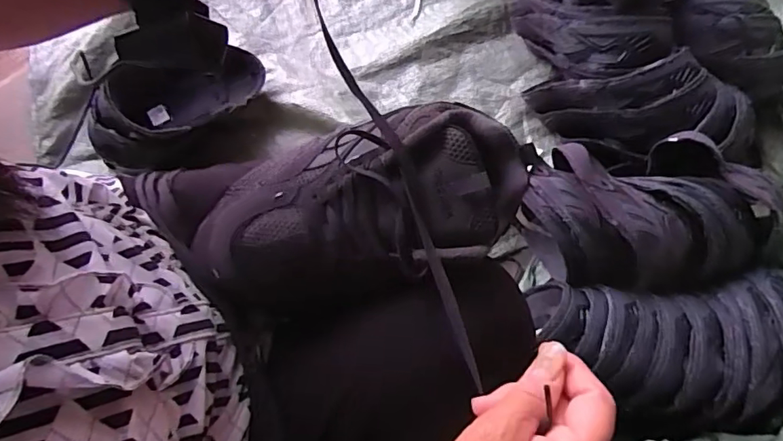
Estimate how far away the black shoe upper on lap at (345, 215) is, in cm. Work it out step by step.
Edge pixels: (195, 266), (519, 148)
Physical size ≈ 25.2 cm
Apparent size = √((519 - 195)² + (266 - 148)²) = 345 px
Focal length ≈ 510 px
Distance from the camera = focal length · physical size / apparent size = 510 · 25.2 / 345 = 37.3 cm
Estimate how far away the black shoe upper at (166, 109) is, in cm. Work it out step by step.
Edge pixels: (88, 120), (261, 89)
Physical size ≈ 26.3 cm
Apparent size = √((261 - 88)² + (120 - 89)²) = 176 px
Distance from the camera = focal length · physical size / apparent size = 510 · 26.3 / 176 = 76.2 cm
